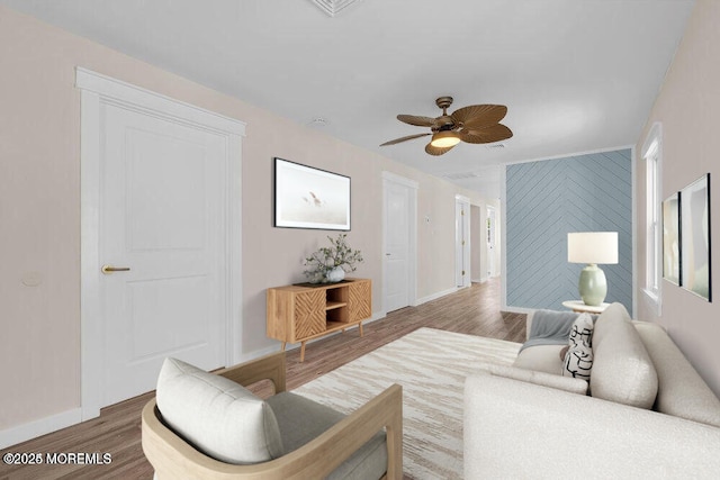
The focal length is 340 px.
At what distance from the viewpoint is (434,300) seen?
6492 millimetres

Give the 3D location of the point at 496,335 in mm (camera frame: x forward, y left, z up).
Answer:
(4176, -1691, -1183)

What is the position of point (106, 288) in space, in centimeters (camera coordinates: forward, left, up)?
(236, 177, -34)

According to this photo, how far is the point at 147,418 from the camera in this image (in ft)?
3.40

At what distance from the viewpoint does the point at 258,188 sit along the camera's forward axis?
3.38 m

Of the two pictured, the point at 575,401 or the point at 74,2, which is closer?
the point at 575,401

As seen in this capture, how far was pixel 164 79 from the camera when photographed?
2.67m

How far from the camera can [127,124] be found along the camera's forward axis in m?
2.48

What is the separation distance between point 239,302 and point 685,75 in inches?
145

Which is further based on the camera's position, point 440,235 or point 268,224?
point 440,235

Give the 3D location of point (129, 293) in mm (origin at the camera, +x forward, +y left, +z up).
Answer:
(2500, 1704, -400)

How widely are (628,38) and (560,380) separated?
231cm

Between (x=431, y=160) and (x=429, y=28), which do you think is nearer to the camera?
(x=429, y=28)

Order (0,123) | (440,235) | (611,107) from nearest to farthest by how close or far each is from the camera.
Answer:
(0,123) → (611,107) → (440,235)

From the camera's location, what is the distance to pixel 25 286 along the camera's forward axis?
2.00 metres

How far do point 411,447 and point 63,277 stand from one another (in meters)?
2.37

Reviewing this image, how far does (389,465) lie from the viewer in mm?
1271

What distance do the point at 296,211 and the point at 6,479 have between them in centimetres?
279

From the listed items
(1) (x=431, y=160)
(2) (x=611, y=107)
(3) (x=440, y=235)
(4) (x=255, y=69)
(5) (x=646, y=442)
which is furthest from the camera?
(3) (x=440, y=235)

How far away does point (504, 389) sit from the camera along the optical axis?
3.94 feet

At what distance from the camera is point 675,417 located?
0.98 m

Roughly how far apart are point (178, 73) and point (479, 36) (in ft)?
7.54

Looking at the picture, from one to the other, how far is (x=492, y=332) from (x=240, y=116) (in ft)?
12.7
